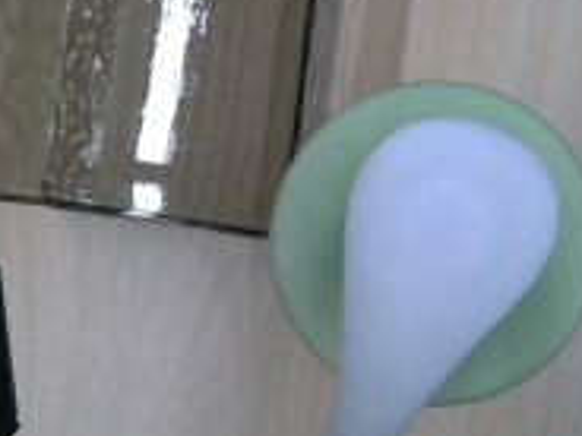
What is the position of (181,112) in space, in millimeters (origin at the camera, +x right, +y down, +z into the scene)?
(-59, -56, 372)

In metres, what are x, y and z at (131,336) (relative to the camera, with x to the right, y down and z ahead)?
(-0.087, 0.065, 0.369)

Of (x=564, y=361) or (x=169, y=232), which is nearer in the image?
(x=564, y=361)

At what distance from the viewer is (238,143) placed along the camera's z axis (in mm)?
365

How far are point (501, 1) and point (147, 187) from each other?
0.672ft

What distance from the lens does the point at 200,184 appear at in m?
0.367

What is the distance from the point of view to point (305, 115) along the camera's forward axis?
0.970 ft

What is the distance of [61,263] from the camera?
0.378 meters

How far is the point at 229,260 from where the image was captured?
362 mm

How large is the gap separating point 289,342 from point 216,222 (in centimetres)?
7.4

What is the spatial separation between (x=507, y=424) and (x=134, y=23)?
0.287 metres

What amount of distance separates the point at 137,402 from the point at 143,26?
205mm

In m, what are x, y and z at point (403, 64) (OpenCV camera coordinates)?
(0.057, -0.077, 0.353)

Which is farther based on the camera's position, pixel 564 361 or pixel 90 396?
pixel 90 396

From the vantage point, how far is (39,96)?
0.371 m

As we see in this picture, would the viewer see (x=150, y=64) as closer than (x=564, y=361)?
No

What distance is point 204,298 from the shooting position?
14.29 inches

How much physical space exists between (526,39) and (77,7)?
239 mm

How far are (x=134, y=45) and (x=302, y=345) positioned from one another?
18.6 centimetres

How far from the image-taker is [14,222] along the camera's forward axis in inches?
15.16

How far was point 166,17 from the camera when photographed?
1.237 feet
